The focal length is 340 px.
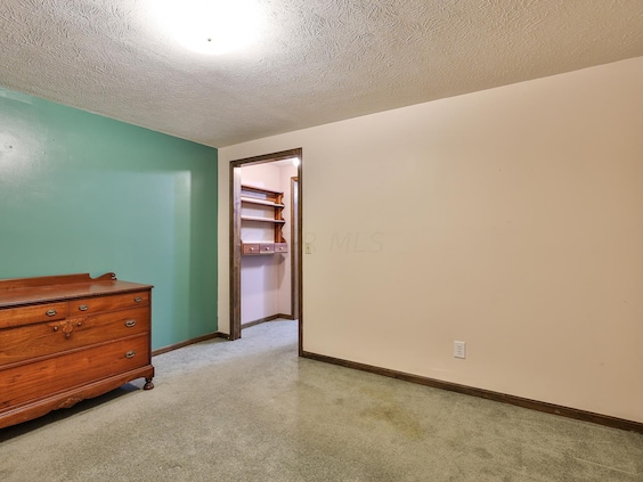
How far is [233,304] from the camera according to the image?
3.88 metres

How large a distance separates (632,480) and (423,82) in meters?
2.47

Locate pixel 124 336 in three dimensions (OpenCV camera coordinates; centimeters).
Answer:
(-146, 71, 245)

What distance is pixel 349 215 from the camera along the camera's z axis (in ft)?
10.2

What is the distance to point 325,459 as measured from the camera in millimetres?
1761

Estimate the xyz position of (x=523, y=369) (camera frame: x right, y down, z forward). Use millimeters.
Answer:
(1387, 885, 2360)

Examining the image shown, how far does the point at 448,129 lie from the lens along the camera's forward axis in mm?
2620

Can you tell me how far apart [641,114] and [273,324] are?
4.09 m

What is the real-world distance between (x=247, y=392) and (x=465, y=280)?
1838 mm

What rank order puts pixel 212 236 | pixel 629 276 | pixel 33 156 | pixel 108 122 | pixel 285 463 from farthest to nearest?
pixel 212 236
pixel 108 122
pixel 33 156
pixel 629 276
pixel 285 463

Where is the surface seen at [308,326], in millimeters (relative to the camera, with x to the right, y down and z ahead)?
(-133, 844, 3324)

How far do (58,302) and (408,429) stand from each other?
7.66ft

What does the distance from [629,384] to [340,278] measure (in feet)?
6.73

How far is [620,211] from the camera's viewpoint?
210 centimetres

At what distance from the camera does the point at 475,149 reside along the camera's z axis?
252 centimetres

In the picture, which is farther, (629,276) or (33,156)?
(33,156)

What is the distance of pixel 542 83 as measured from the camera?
2.31m

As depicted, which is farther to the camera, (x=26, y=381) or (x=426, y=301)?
(x=426, y=301)

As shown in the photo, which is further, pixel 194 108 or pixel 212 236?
pixel 212 236

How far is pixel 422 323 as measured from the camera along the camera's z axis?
2.73 metres

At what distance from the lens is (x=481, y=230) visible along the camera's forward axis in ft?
8.20

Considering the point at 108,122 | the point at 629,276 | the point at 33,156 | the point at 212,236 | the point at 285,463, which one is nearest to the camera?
the point at 285,463

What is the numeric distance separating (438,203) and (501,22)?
49.1 inches
